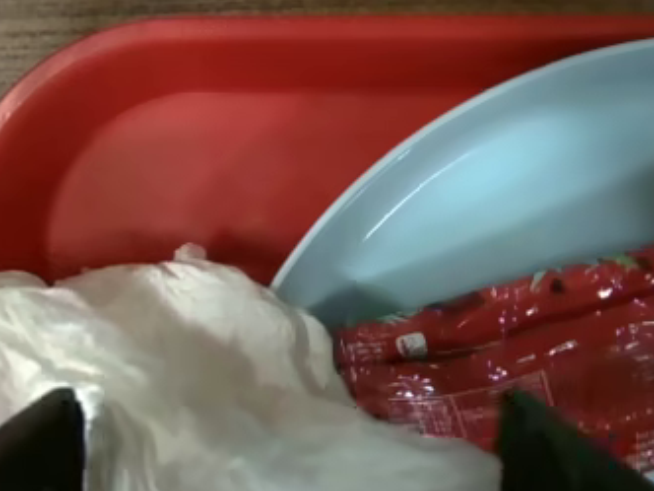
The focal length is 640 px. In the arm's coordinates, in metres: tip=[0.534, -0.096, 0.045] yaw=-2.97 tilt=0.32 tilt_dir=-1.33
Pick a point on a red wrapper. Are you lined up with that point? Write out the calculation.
Red wrapper: pixel (649, 330)
Where the gripper would land: (291, 369)
Offset right in the picture: about 0.067 m
Offset up in the picture: about 0.006 m
Picture right, in the arm's axes = (cos(yaw), sin(yaw)) = (cos(-2.97), sin(-2.97)) = (-0.985, -0.171)
Picture up, in the arm's axes = (-sin(yaw), cos(yaw)) = (0.171, -0.985)
Move = offset right * picture right + offset up * picture up = 0.067 * (-0.985, -0.171) + 0.006 * (0.171, -0.985) = (-0.065, -0.017) m
Target = tip + move = (0.534, -0.096) + (-0.065, -0.017) = (0.469, -0.113) m
Length of the move = sqrt((-0.065)^2 + (-0.017)^2) = 0.067 m
Lined up (within 0.02 m)? 0.067 >= 0.02, so no
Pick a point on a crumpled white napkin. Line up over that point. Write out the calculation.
Crumpled white napkin: pixel (196, 381)
Where the gripper would land: (291, 369)
Offset right in the picture: about -0.016 m
Offset up in the picture: about 0.000 m
Picture right, in the arm's axes = (cos(yaw), sin(yaw)) = (cos(-2.97), sin(-2.97)) = (-0.985, -0.171)
Picture up, in the arm's axes = (-sin(yaw), cos(yaw)) = (0.171, -0.985)
Move = offset right * picture right + offset up * picture up = -0.016 * (-0.985, -0.171) + 0.000 * (0.171, -0.985) = (0.016, 0.003) m
Target = tip + move = (0.534, -0.096) + (0.016, 0.003) = (0.550, -0.093) m
Length of the move = sqrt(0.016^2 + 0.003^2) = 0.016 m
Lined up before moving (within 0.02 m)? 0.016 < 0.02, so yes
